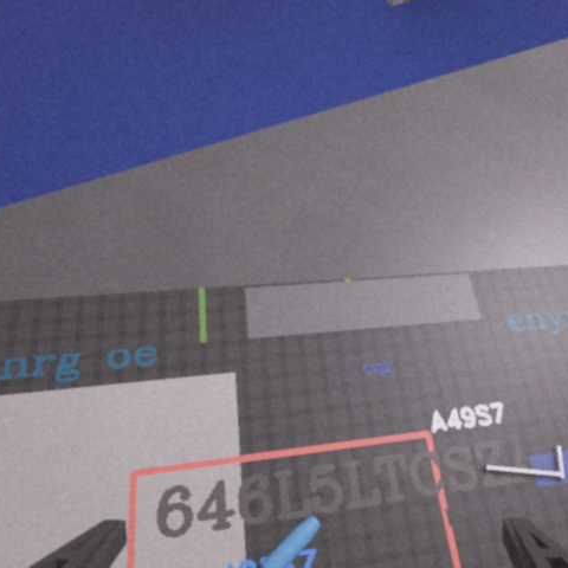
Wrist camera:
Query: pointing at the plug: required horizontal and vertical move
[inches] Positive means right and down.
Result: -0.7, 2.7
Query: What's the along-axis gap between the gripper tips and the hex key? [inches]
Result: 5.2
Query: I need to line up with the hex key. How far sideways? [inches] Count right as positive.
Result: 3.6
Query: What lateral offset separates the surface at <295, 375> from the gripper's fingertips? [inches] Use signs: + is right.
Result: -0.9
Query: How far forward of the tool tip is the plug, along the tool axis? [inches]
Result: 3.7
